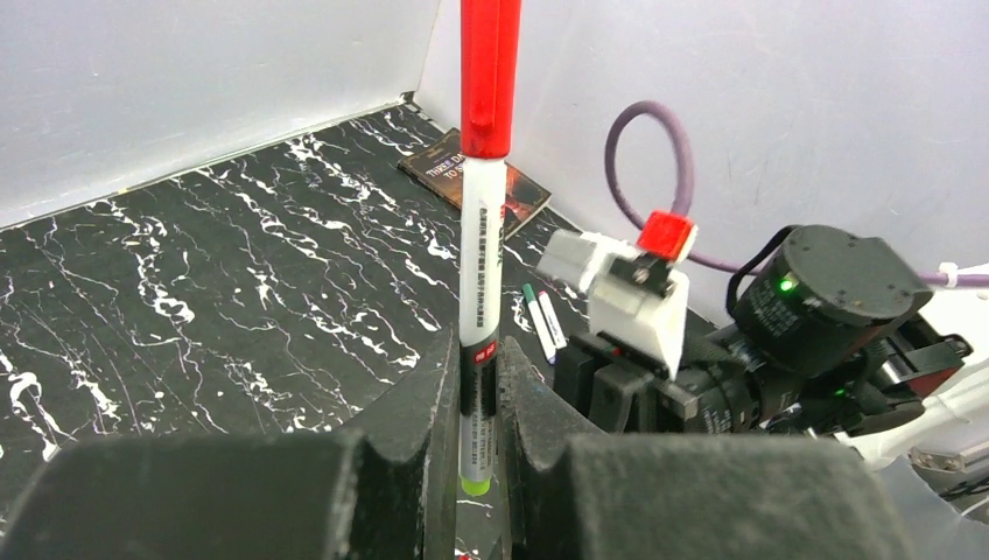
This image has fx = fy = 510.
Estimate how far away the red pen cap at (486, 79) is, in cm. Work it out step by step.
Actual span ≈ 1.0 cm
Endpoints: (462, 79), (513, 79)
Span in pixels = 513 − 462 = 51 px
Depth = focal length × actual span / span in pixels = 510 × 1.0 / 51 = 10.0 cm
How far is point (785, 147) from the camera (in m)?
0.640
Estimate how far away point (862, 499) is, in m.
0.031
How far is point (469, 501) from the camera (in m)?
0.468
